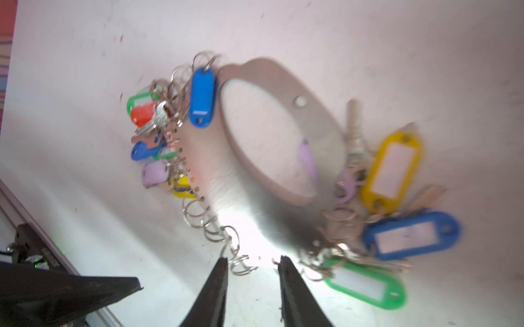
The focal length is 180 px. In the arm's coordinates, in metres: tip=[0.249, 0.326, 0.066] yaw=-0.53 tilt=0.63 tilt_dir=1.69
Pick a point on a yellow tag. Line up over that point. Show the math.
Yellow tag: pixel (399, 154)
Going straight down, the gripper lands at: (277, 232)
Error right in the picture: about 0.078 m
Error up in the picture: about 0.055 m
Picture right, in the arm's axes = (cos(yaw), sin(yaw)) = (cos(-0.53), sin(-0.53)) = (0.863, -0.506)
Picture up, in the arm's axes = (-sin(yaw), cos(yaw)) = (0.506, 0.863)
Move = error right * picture right + error up * picture up = 0.078 * (0.863, -0.506) + 0.055 * (0.506, 0.863) = (0.095, 0.008) m
Goal = tip + move = (0.249, 0.326) + (0.095, 0.008) = (0.344, 0.334) m
Distance to move = sqrt(0.095^2 + 0.008^2) = 0.095 m
Lined up to begin with (within 0.02 m)? 0.095 >= 0.02, so no
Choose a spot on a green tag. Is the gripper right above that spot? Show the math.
Green tag: pixel (368, 283)
Going straight down, the gripper lands at: (277, 232)
Error right in the picture: about 0.061 m
Error up in the picture: about -0.023 m
Picture right, in the arm's axes = (cos(yaw), sin(yaw)) = (cos(-0.53), sin(-0.53)) = (0.863, -0.506)
Picture up, in the arm's axes = (-sin(yaw), cos(yaw)) = (0.506, 0.863)
Move = error right * picture right + error up * picture up = 0.061 * (0.863, -0.506) + (-0.023) * (0.506, 0.863) = (0.041, -0.051) m
Goal = tip + move = (0.249, 0.326) + (0.041, -0.051) = (0.290, 0.275) m
Distance to move = sqrt(0.041^2 + (-0.051)^2) = 0.065 m
Lined up (within 0.02 m)? 0.065 >= 0.02, so no
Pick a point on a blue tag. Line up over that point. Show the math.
Blue tag: pixel (202, 82)
Going straight down, the gripper lands at: (277, 232)
Error right in the picture: about -0.062 m
Error up in the picture: about 0.117 m
Picture right, in the arm's axes = (cos(yaw), sin(yaw)) = (cos(-0.53), sin(-0.53)) = (0.863, -0.506)
Picture up, in the arm's axes = (-sin(yaw), cos(yaw)) = (0.506, 0.863)
Move = error right * picture right + error up * picture up = -0.062 * (0.863, -0.506) + 0.117 * (0.506, 0.863) = (0.006, 0.132) m
Goal = tip + move = (0.249, 0.326) + (0.006, 0.132) = (0.255, 0.458) m
Distance to move = sqrt(0.006^2 + 0.132^2) = 0.132 m
Lined up to begin with (within 0.02 m)? 0.132 >= 0.02, so no
